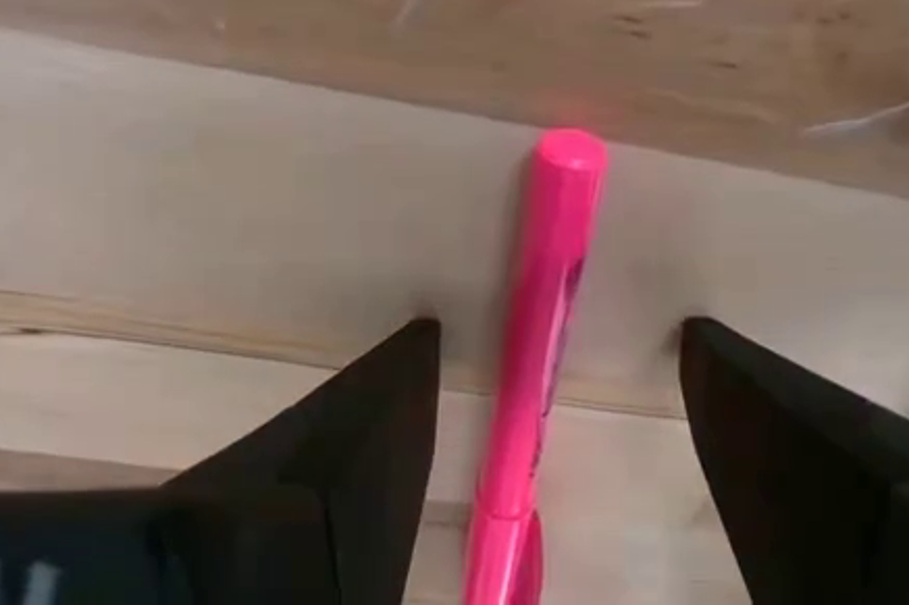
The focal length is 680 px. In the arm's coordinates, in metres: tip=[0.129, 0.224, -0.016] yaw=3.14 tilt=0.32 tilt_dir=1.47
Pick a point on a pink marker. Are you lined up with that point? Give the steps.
Pink marker: pixel (533, 379)
Spot straight below the gripper: (568, 344)
Gap right in the image ≈ -0.006 m
Gap up in the image ≈ -0.002 m
Image right, in the arm's axes = (cos(yaw), sin(yaw)) = (cos(3.14), sin(3.14)) = (-1.000, 0.002)
Image up, in the arm's axes = (-sin(yaw), cos(yaw)) = (-0.002, -1.000)
Move = gap right * image right + gap up * image up = -0.006 * (-1.000, 0.002) + (-0.002) * (-0.002, -1.000) = (0.006, 0.002) m
Target = tip + move = (0.129, 0.224) + (0.006, 0.002) = (0.135, 0.226) m
Length of the move = sqrt(0.006^2 + 0.002^2) = 0.006 m
Lined up (within 0.02 m)? 0.006 < 0.02, so yes
